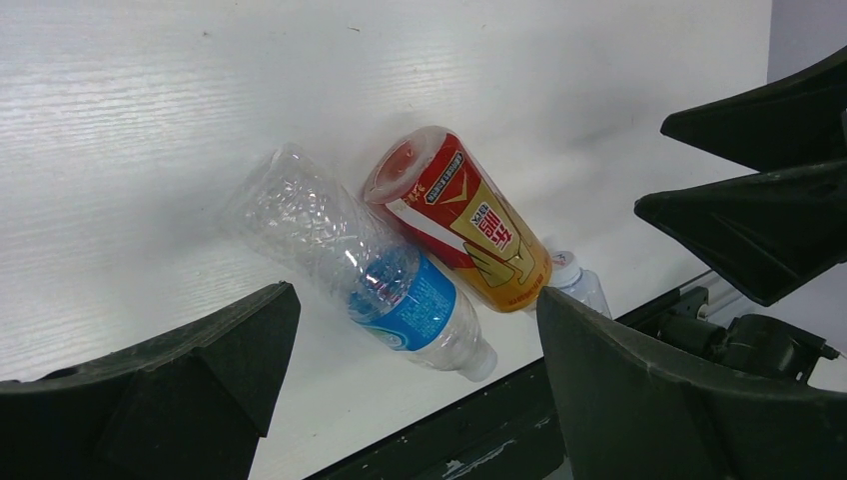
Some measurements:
Along the approach direction, how far must the gripper still advance to reach the blue label? Round it.
Approx. 0.05 m.
